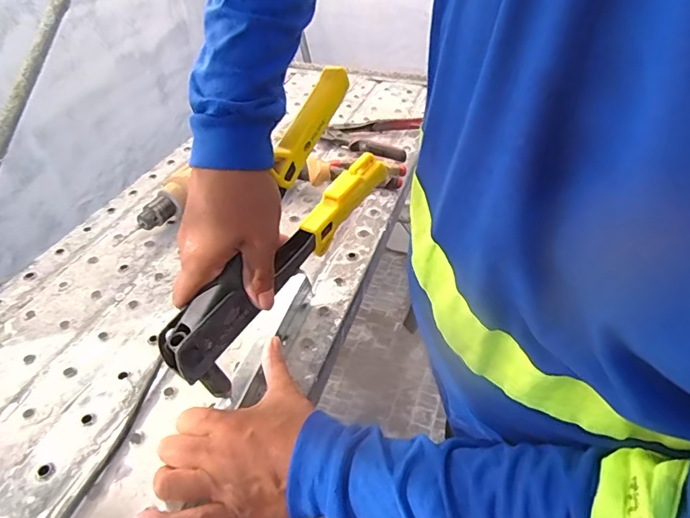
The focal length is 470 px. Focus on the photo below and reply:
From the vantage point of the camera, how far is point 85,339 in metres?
0.50

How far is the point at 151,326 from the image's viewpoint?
51.0 cm

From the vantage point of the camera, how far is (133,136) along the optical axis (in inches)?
42.90

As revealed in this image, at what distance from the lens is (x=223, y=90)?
0.948 ft

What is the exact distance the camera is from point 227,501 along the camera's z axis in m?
0.32

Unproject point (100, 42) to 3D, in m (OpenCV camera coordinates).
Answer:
(-0.498, -0.440, 0.937)

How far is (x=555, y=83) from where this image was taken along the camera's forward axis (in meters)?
0.17

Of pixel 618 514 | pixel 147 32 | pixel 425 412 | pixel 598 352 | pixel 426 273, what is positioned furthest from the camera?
pixel 425 412

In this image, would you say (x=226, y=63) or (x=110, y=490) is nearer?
(x=226, y=63)

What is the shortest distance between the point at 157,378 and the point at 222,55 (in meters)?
0.31

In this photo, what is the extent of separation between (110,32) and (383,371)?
45.84 inches

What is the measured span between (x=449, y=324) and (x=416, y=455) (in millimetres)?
89

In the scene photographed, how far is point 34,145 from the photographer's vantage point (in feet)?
2.74

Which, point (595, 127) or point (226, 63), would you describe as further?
point (226, 63)

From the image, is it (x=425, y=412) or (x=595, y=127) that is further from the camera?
(x=425, y=412)

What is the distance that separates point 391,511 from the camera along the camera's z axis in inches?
12.21

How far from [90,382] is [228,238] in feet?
0.88

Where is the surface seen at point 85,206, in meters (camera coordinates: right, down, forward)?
(-0.563, -0.113, 0.999)

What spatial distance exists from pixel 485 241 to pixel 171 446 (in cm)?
26.7

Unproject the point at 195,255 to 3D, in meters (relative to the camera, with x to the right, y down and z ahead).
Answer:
(-0.100, -0.002, 0.308)

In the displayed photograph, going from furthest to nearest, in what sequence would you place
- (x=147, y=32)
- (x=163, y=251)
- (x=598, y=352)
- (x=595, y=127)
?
(x=147, y=32), (x=163, y=251), (x=598, y=352), (x=595, y=127)

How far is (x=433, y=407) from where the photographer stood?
1.44 metres

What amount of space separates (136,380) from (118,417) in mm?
40
